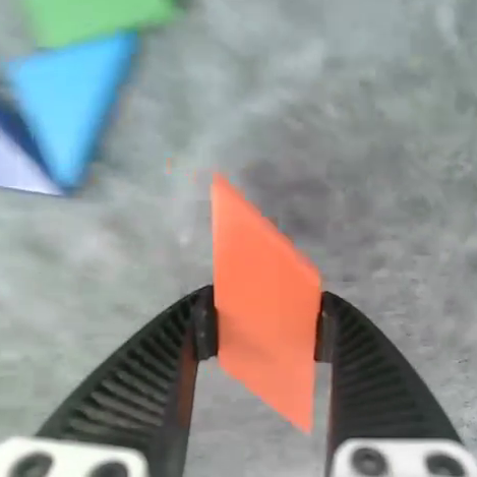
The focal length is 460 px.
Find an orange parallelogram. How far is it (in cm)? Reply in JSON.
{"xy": [253, 244], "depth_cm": 11.6}
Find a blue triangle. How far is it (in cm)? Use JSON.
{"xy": [73, 96], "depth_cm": 12.6}
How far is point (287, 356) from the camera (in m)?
0.127
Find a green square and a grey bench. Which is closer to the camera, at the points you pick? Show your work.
Green square: at (90, 9), depth ≈ 11.7 cm
Grey bench: at (444, 141), depth ≈ 13.8 cm
Comparison: 11.7 < 13.8
Closer to the camera: green square
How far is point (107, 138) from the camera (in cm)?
13.8
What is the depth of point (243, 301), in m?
0.122
